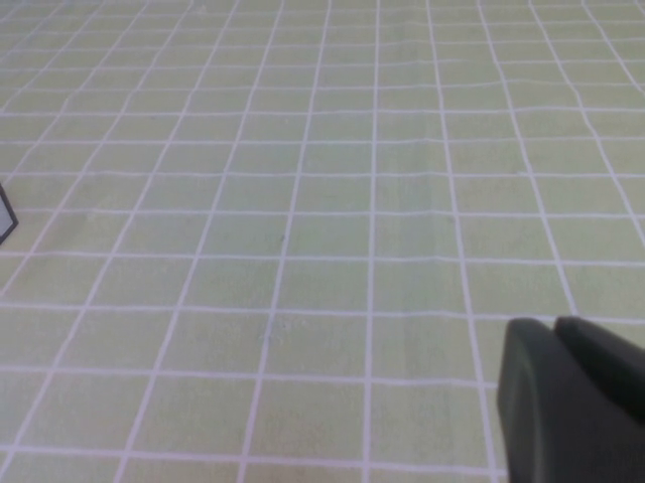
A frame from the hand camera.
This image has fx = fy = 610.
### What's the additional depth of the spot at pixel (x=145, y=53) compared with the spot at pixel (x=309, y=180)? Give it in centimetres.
18.1

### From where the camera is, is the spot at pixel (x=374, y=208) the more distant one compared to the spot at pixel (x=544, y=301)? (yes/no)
Yes

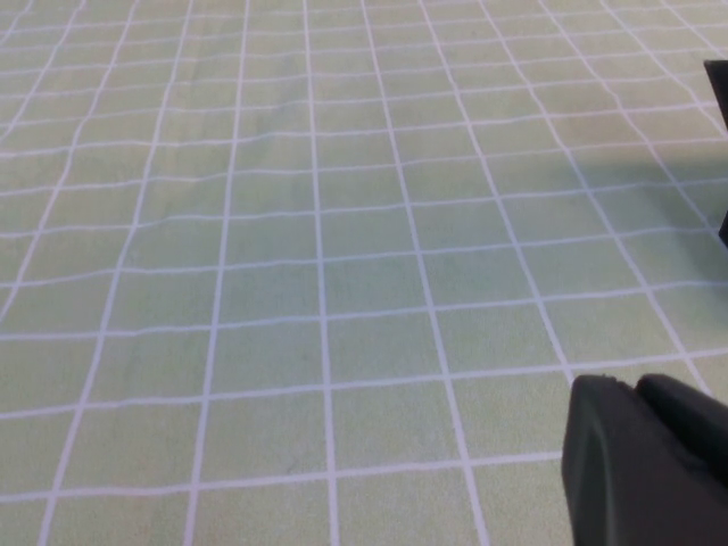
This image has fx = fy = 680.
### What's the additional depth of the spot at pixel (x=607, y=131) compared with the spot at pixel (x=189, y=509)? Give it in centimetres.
17.5

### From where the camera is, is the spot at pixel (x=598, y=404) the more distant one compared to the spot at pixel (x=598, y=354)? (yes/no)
No

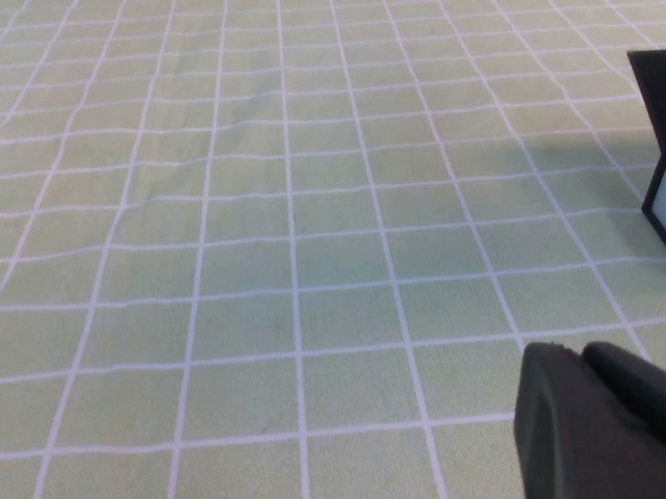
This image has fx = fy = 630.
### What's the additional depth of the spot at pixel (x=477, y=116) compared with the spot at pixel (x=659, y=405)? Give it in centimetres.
33.6

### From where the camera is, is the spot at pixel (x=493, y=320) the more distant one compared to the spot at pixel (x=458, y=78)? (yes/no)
No

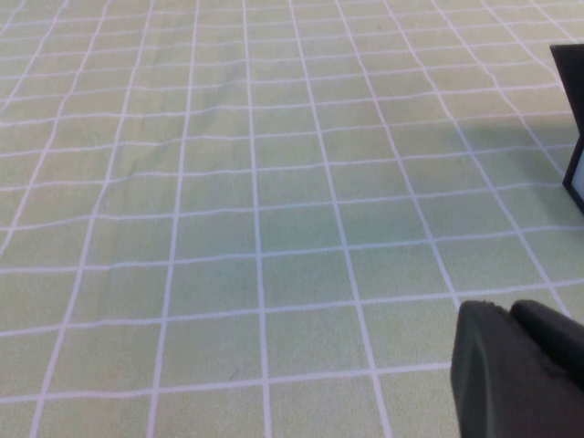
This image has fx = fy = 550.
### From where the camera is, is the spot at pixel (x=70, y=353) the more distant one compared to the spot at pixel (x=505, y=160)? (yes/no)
No

